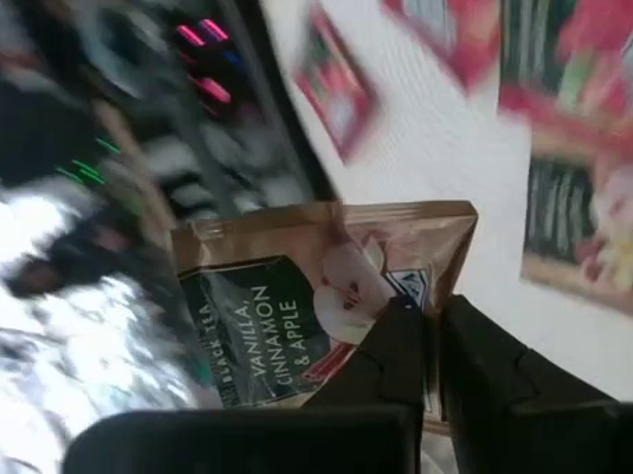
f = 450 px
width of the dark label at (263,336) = 0.028 m
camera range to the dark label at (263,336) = 0.104 m
